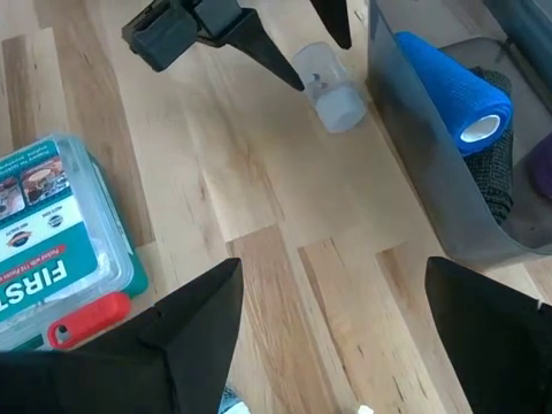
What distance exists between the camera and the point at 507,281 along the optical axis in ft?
0.753

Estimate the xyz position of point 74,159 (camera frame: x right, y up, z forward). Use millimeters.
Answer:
(-126, 30, 246)

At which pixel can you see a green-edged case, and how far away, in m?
[21, 248], 0.218 m

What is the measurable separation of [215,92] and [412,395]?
10.14 inches

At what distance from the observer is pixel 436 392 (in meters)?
0.212

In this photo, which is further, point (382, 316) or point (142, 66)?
point (142, 66)

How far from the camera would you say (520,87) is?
0.278 metres

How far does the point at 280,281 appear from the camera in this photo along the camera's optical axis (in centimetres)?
24.6

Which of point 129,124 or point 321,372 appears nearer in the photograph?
point 321,372

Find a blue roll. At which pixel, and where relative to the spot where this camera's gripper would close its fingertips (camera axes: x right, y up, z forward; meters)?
[455, 94], offset (0.080, 0.081, 0.092)

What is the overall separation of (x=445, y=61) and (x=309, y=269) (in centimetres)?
15.6

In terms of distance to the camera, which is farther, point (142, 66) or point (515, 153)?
point (142, 66)

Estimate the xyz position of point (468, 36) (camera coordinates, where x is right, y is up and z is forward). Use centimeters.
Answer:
(16.2, 14.4, 30.1)

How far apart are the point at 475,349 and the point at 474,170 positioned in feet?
0.554

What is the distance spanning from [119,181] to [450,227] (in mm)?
232

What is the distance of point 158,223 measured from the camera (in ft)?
0.886

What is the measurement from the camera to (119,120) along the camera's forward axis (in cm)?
30.6

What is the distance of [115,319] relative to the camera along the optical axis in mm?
213

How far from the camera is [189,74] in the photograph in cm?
31.7
